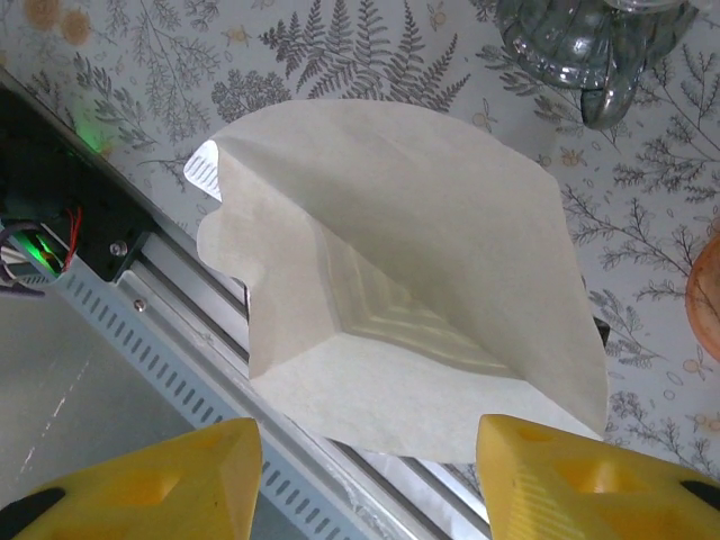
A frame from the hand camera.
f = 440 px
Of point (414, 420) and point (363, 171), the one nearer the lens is point (363, 171).
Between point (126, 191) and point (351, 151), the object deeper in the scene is point (126, 191).
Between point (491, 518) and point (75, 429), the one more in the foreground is point (491, 518).
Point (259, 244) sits 0.130 meters from the camera.
